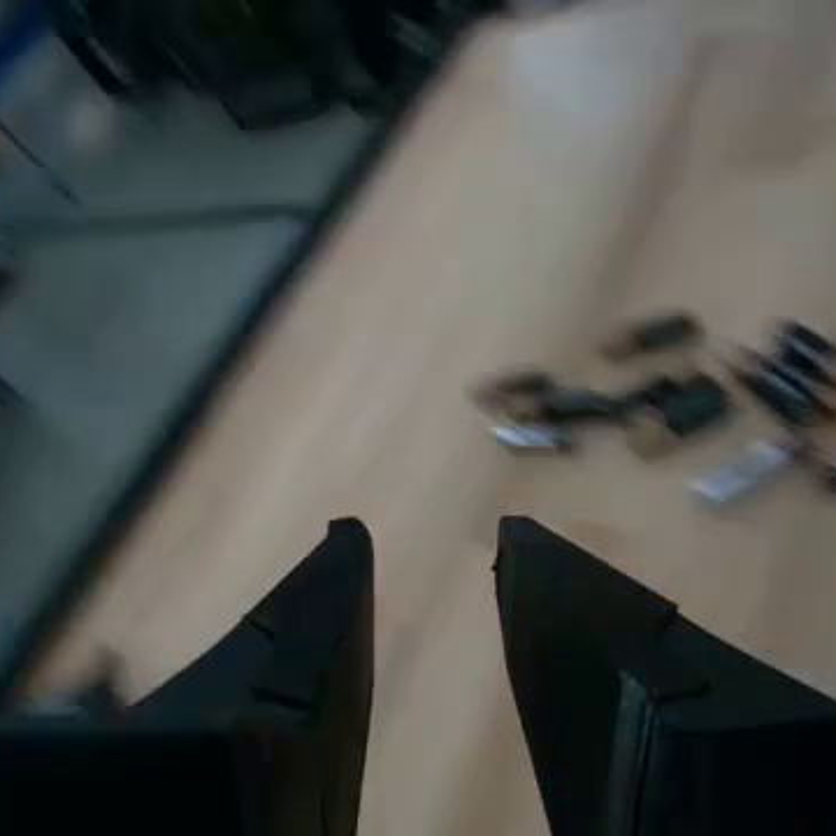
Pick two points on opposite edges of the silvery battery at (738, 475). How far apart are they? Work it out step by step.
True size ≈ 4.0 cm
Edge pixels: (703, 497), (786, 446)
Apparent size = √((786 − 703)² + (497 − 446)²) = 97 px
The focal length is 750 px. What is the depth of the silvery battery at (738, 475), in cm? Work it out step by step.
Depth = focal length × true size ÷ apparent size = 750 × 4.0 ÷ 97 = 30.9 cm
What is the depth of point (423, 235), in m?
0.56
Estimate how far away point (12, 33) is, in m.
4.70
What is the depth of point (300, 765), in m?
0.06
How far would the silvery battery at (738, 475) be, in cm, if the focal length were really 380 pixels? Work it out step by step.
Depth = focal length × true size ÷ apparent size = 380 × 4.0 ÷ 97 = 15.7 cm
